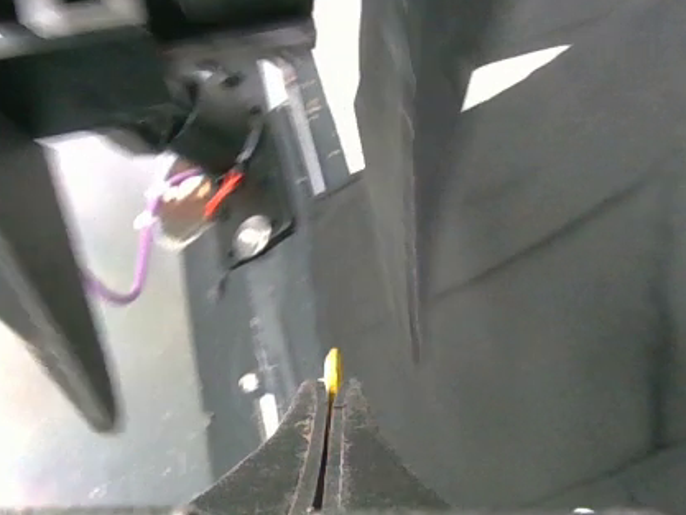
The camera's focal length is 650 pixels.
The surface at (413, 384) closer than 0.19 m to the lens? no
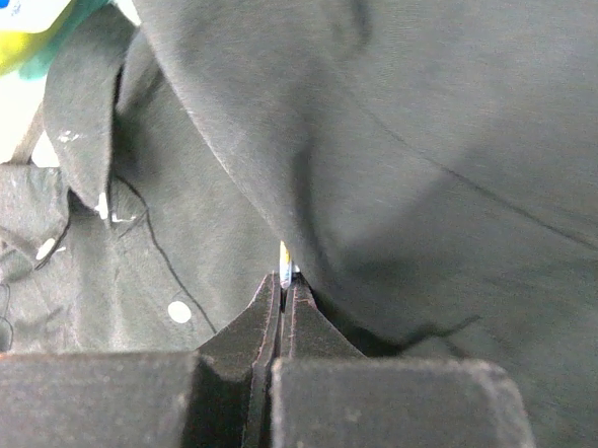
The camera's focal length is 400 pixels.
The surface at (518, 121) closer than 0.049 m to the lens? no
